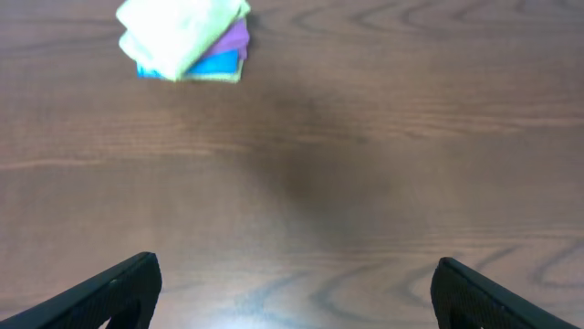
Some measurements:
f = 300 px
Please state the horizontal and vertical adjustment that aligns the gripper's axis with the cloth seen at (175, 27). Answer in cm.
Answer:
Left 16.1 cm; up 6.4 cm.
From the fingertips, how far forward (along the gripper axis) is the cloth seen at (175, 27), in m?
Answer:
0.370 m.
